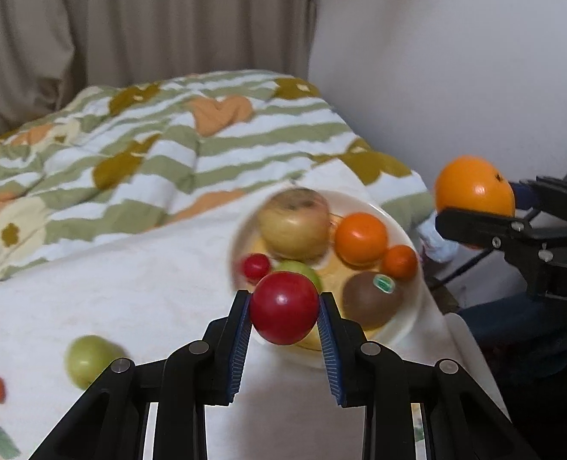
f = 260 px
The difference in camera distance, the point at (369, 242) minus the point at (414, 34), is -0.31 meters.
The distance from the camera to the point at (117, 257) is 0.26 meters.
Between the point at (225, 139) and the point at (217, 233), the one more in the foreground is the point at (217, 233).
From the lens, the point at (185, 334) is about 0.22 meters away.
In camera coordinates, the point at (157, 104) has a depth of 0.81 meters.
